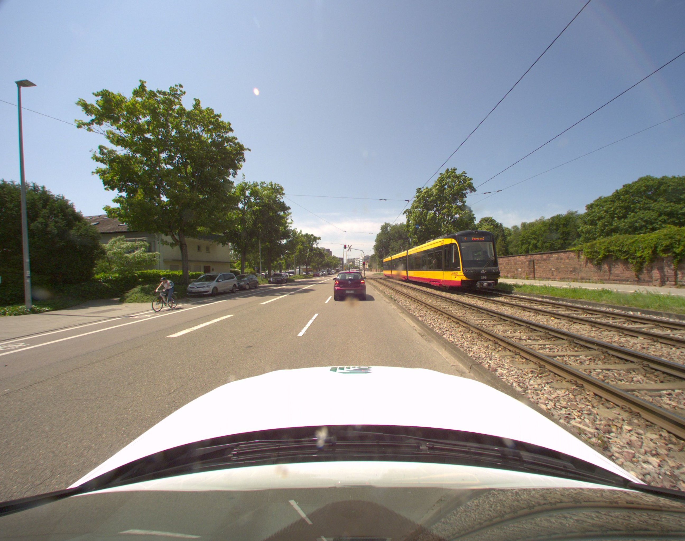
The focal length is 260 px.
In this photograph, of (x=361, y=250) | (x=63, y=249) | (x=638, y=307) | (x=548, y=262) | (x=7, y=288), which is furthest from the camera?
(x=361, y=250)

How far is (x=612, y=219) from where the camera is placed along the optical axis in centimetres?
5023

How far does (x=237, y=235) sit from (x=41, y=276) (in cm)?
1614

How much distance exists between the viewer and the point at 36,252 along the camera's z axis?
12.8 metres

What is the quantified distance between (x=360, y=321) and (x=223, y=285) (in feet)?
51.4

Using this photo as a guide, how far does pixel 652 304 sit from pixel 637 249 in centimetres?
761

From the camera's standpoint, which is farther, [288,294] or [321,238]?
[321,238]

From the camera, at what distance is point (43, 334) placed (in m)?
7.68

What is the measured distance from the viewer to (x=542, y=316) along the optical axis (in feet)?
25.3

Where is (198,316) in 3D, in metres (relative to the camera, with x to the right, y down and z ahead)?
(-5.32, 1.66, 9.18)

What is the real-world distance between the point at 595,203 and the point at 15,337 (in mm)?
80774

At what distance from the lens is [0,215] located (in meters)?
12.4

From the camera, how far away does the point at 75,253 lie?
14.6 metres

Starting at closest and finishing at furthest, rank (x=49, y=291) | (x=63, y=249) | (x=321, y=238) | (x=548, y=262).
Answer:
1. (x=49, y=291)
2. (x=63, y=249)
3. (x=548, y=262)
4. (x=321, y=238)

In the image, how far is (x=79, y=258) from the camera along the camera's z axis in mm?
14813

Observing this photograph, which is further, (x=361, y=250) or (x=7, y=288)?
(x=361, y=250)

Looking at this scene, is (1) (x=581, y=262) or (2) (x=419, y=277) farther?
(2) (x=419, y=277)

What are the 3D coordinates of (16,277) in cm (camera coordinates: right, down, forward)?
(-1612, 42, 1249)

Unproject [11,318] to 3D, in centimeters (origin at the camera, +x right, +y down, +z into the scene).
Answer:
(-1353, 197, 1034)

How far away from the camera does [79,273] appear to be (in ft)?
49.5

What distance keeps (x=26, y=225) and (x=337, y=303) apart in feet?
53.8

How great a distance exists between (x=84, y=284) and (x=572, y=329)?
77.4 ft

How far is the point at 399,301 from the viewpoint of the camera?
11687 mm
